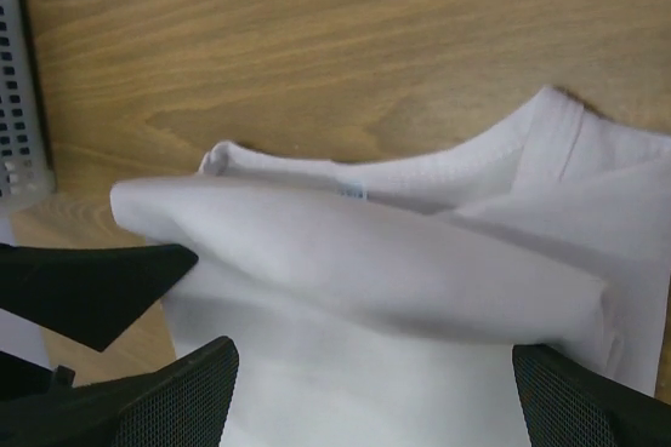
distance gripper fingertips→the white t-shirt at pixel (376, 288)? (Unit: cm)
1.8 centimetres.

